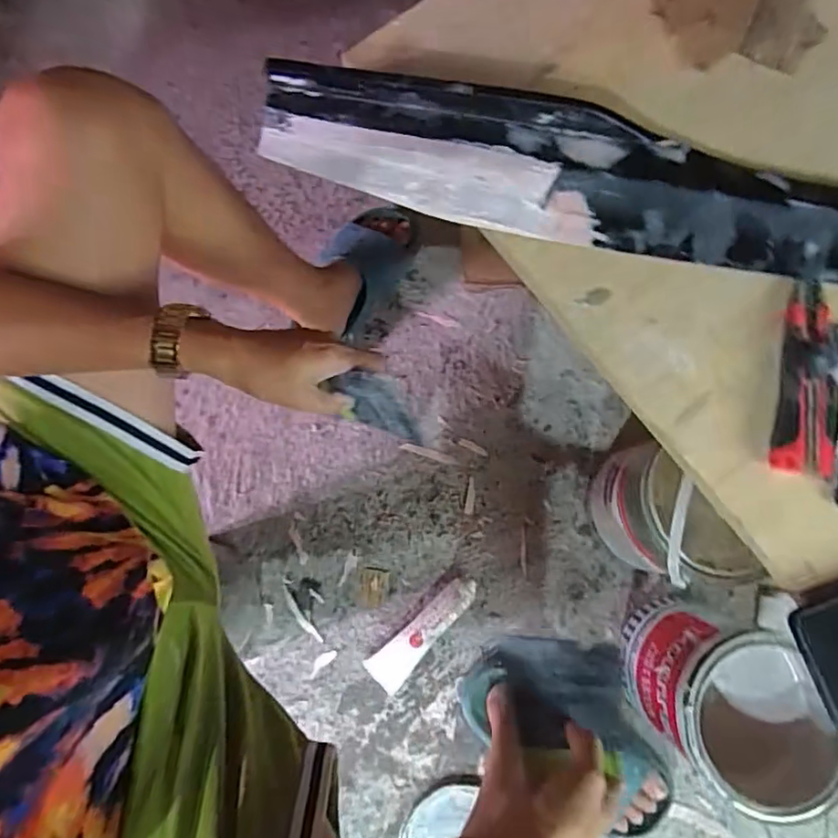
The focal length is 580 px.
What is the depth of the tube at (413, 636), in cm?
73.9
